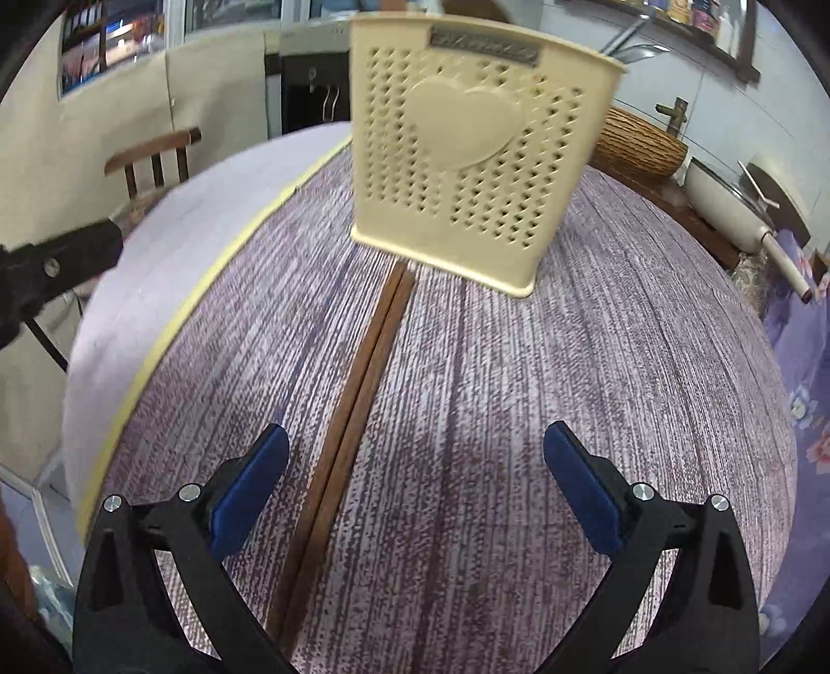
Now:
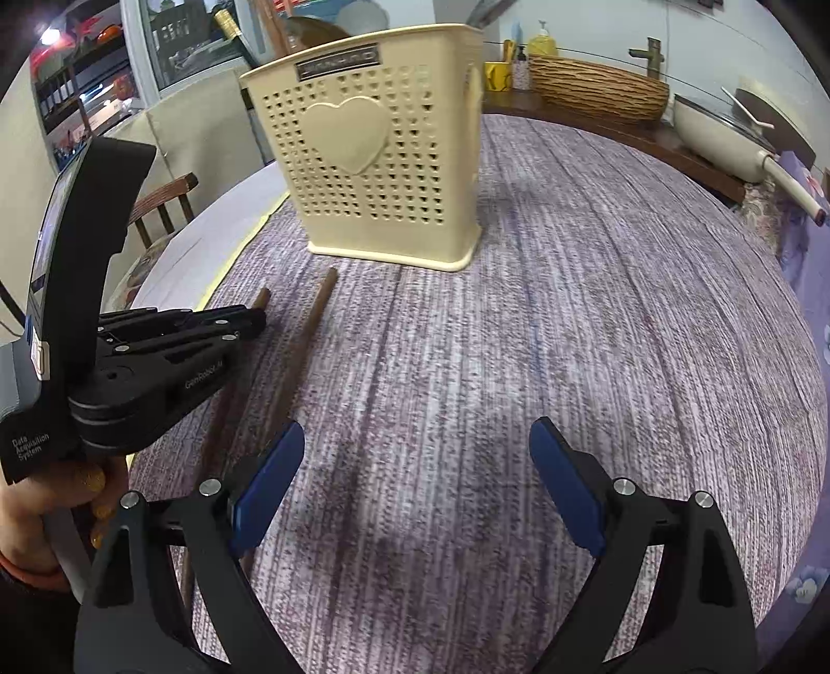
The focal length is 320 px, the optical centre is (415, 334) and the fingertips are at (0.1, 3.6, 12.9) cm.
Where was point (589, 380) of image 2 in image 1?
[640, 425]
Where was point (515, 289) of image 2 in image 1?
[576, 328]
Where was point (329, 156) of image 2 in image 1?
[427, 141]
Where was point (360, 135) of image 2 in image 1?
[480, 131]
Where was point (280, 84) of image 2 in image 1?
[400, 42]
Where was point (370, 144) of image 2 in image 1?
[486, 145]
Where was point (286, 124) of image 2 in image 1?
[388, 89]
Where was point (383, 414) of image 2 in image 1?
[466, 448]
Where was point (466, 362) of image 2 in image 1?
[543, 398]
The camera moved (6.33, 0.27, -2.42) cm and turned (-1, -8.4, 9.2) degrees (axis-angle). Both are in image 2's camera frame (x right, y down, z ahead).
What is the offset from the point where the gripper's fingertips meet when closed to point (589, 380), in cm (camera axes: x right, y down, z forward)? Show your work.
In image 1: (640, 425)
Lens distortion: too large to triangulate
Estimated depth ≈ 14.6 cm
Right of the camera ≈ 8.9 cm
Down from the camera ≈ 2.4 cm
From the fingertips = (right, down, depth) - fingertips = (8.9, 2.4, 14.6) - (0.1, 3.6, 12.9) = (8.8, -1.2, 1.7) cm
Between the fingers? no
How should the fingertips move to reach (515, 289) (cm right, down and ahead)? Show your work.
In image 1: (576, 328)
Lens distortion: too large to triangulate
Estimated depth ≈ 19.2 cm
Right of the camera ≈ 6.2 cm
Down from the camera ≈ -2.8 cm
From the fingertips = (right, down, depth) - fingertips = (6.2, -2.8, 19.2) - (0.1, 3.6, 12.9) = (6.1, -6.4, 6.3) cm
Between the fingers? no
